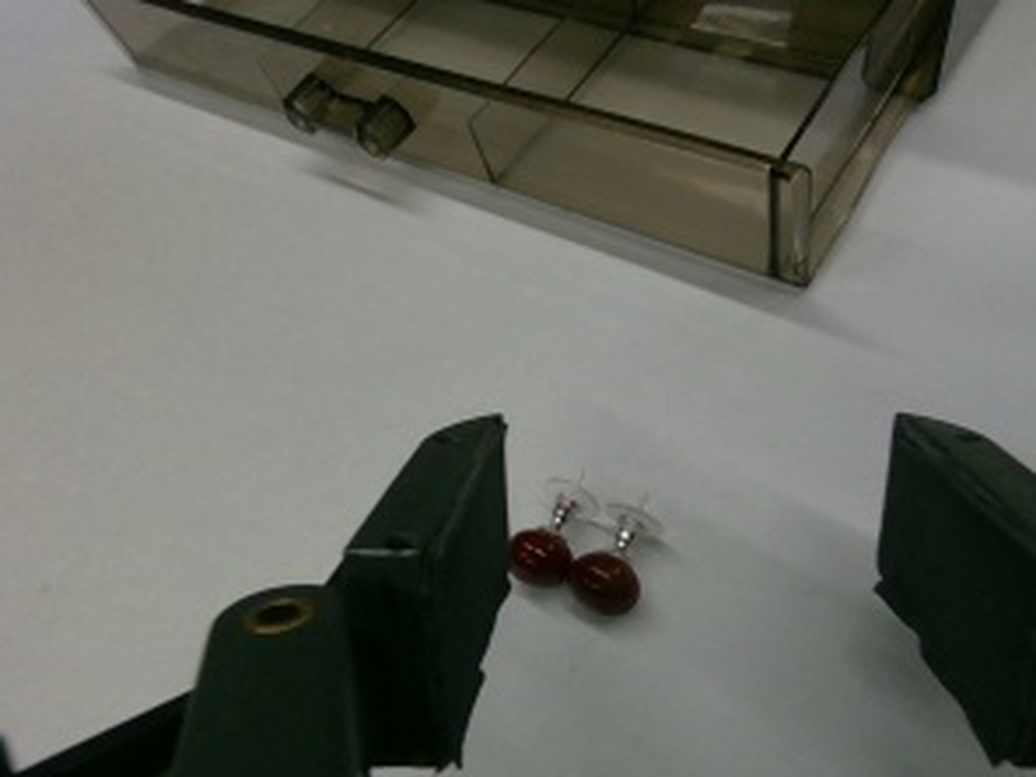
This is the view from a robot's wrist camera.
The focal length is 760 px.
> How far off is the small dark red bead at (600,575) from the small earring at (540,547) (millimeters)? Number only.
11
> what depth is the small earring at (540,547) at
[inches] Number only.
4.8
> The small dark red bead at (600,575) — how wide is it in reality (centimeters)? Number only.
1.0
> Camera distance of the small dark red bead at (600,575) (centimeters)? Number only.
11.9
